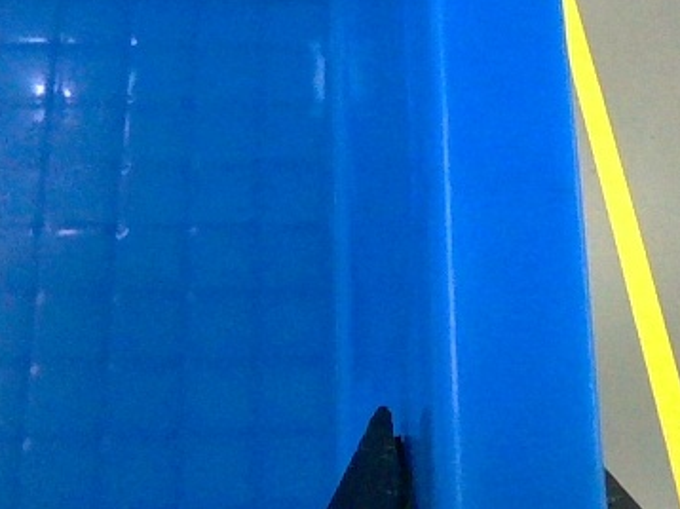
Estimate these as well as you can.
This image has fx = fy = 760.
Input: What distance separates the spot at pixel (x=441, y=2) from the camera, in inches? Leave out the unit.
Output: 3.1
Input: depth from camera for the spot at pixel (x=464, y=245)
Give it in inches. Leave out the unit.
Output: 2.9
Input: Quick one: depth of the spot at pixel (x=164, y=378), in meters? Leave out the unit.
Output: 0.224
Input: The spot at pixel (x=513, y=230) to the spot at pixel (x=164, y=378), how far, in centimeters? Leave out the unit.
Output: 17.0
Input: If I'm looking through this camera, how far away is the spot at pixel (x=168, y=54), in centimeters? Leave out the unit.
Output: 24.9
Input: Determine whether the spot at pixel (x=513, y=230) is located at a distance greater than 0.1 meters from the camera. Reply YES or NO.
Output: NO
